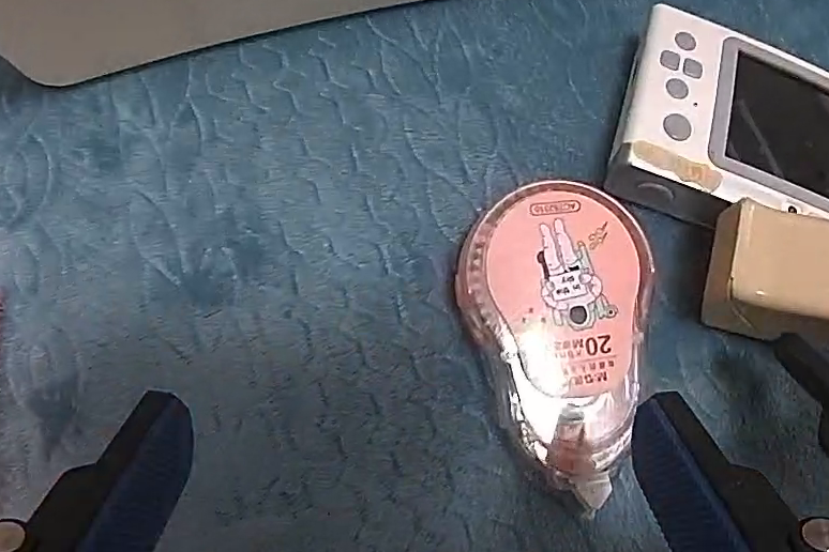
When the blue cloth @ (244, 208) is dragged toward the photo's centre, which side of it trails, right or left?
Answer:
left
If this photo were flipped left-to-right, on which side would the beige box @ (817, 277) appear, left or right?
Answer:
left
